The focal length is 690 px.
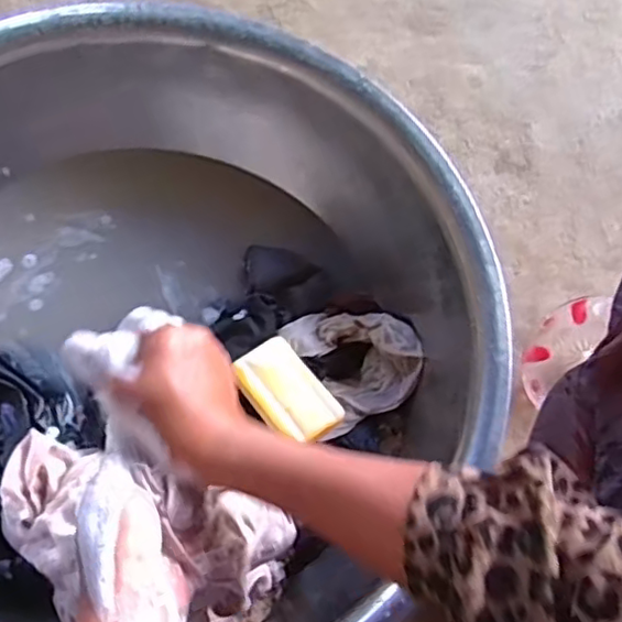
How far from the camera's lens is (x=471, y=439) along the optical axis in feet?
1.991

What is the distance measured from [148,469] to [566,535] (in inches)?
9.16

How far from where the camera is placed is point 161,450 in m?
0.402

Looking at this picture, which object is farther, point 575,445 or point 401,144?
point 401,144

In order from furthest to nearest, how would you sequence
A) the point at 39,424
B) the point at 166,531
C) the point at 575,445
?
the point at 39,424 > the point at 575,445 > the point at 166,531

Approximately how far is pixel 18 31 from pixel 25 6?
0.324 meters

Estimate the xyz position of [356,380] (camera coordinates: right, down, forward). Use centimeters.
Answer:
(4.8, 7.9, 75.0)

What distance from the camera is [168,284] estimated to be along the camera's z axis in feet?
2.501

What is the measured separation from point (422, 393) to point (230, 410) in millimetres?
315

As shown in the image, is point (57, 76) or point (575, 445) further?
point (57, 76)

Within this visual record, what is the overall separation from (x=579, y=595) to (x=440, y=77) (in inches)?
31.53

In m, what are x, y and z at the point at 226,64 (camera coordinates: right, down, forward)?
(-0.088, -0.245, 0.733)

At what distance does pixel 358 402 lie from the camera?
69.3 centimetres

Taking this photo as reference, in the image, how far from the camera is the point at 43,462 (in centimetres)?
62.9

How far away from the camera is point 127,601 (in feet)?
1.149

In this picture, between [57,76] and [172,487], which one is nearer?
[172,487]

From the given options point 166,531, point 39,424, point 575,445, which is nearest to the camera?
point 166,531

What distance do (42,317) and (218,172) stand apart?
26.0cm

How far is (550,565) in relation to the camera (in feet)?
1.011

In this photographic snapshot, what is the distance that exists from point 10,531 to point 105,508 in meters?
0.292

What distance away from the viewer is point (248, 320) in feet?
2.318

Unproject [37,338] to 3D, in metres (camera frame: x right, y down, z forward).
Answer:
(-0.291, 0.032, 0.726)

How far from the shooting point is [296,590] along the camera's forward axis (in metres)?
0.646
